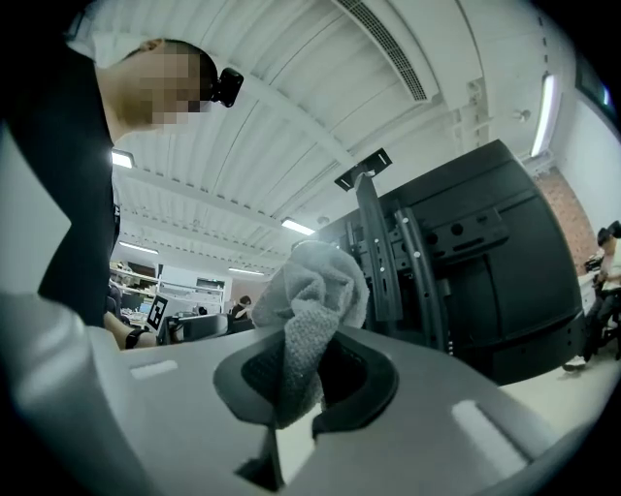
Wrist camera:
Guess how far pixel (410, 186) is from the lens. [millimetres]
479 mm.
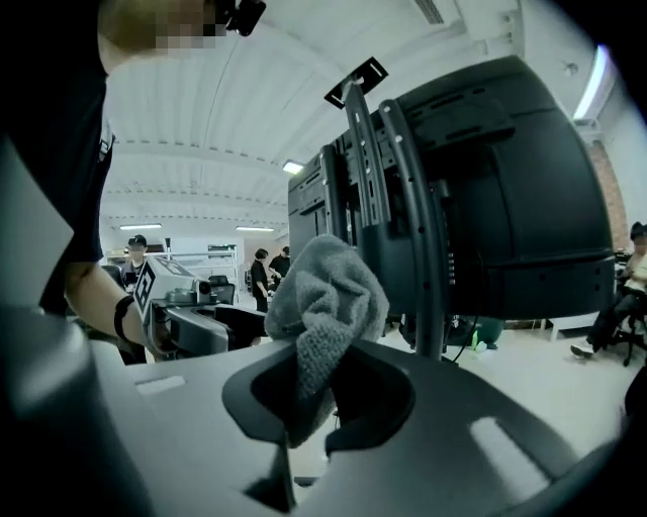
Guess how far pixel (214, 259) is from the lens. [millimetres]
4124 mm.
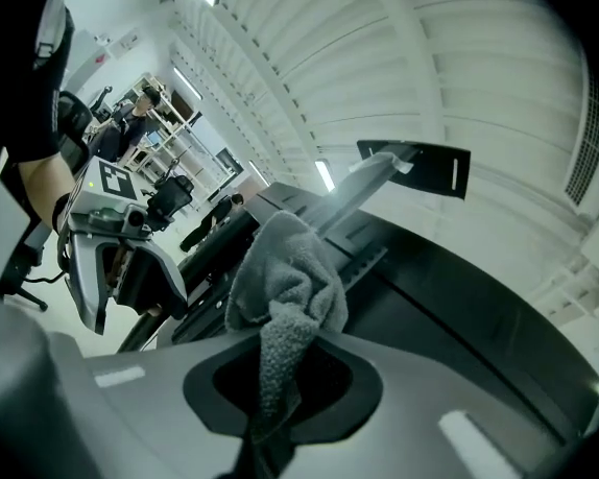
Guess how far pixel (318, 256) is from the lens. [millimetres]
111 mm.
